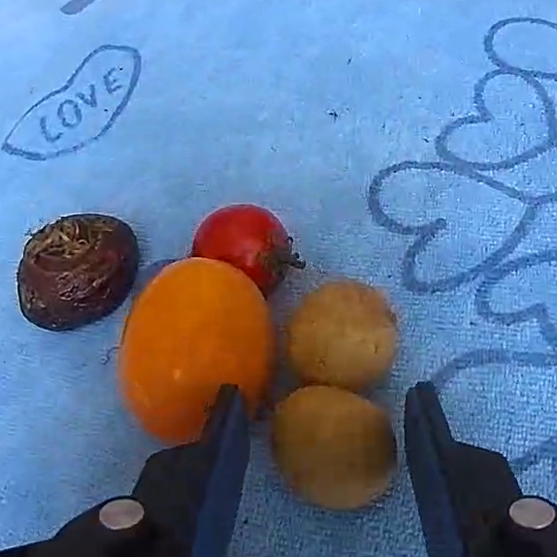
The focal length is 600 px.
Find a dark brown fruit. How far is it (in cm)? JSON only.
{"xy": [81, 262], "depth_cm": 16.3}
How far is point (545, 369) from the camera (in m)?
0.14
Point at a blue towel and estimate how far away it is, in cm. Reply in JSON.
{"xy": [469, 61], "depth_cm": 22.3}
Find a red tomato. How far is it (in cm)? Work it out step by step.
Position in the image: (243, 236)
Endpoints: (205, 219), (295, 267)
Apparent span = sqrt((295 - 205)^2 + (267 - 219)^2) = 102 px
True span ≈ 2.8 cm
Distance = focal length * true span / apparent span = 600 * 2.8 / 102 = 16.5 cm
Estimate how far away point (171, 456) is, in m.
0.09
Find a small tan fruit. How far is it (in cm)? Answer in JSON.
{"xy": [334, 446], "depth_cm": 11.5}
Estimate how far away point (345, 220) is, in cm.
18.1
